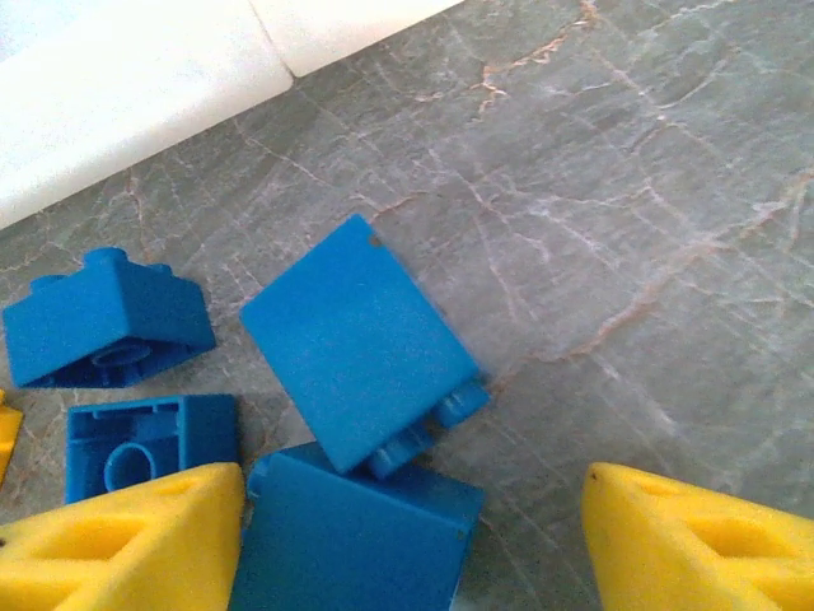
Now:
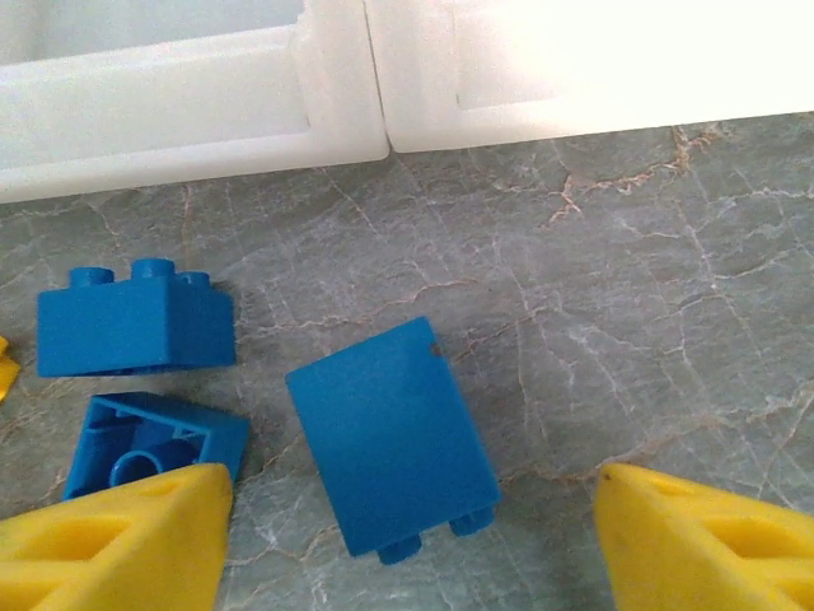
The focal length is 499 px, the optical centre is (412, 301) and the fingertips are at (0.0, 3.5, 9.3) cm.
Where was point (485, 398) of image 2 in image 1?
[465, 301]
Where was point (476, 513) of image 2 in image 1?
[459, 391]
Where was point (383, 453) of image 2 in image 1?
[347, 354]
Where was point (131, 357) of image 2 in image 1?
[94, 340]
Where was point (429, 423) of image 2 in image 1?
[386, 308]
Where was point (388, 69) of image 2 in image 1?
out of view
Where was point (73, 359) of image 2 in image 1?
[42, 360]
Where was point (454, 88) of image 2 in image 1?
out of view
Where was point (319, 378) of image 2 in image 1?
[270, 300]
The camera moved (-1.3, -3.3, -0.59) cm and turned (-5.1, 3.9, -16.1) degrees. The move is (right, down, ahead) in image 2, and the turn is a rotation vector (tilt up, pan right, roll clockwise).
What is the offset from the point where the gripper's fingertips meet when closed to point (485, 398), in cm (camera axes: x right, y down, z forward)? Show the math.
In image 1: (465, 301)
Lens distortion: small
With the camera's turn undone = (465, 301) rotated by (5.1, -3.9, 16.1) degrees = (435, 267)
Shift in y = 267 - 398 = -131 px
Pixels from centre = 267 - 301 = -34 px
Depth = (focal length * move down - pixels from centre * move ahead) / shift = (499 * (-3.3) - (-34) * (-0.59)) / (-131) = (-1646.7 - 20.06) / (-131) = -1666.76 / (-131) = 12.7 cm
Right of the camera = (x - centre x) * depth / focal length = (485 - 412) * 12.7 / 499 = 1.9 cm
Down from the camera = (y - centre y) * depth / focal length = (398 - 301) * 12.7 / 499 = 2.5 cm
Offset = (right, down, depth) - fingertips = (1.9, 2.5, 12.7) - (0.0, 3.5, 9.3) = (1.9, -1.0, 3.4) cm
Between the fingers? no
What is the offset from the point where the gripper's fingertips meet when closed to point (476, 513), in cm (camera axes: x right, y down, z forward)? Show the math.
In image 1: (459, 391)
Lens distortion: small
With the camera's turn undone = (459, 391) rotated by (5.1, -3.9, 16.1) degrees = (405, 351)
Shift in y = 351 - 513 = -162 px
Pixels from centre = 351 - 301 = 50 px
Depth = (focal length * move down - pixels from centre * move ahead) / shift = (499 * (-3.3) - 50 * (-0.59)) / (-162) = (-1646.7 - (-29.5)) / (-162) = -1617.2 / (-162) = 10.0 cm
Right of the camera = (x - centre x) * depth / focal length = (476 - 412) * 10.0 / 499 = 1.3 cm
Down from the camera = (y - centre y) * depth / focal length = (513 - 301) * 10.0 / 499 = 4.2 cm
Offset = (right, down, depth) - fingertips = (1.3, 4.2, 10.0) - (0.0, 3.5, 9.3) = (1.3, 0.7, 0.7) cm
Between the fingers? yes
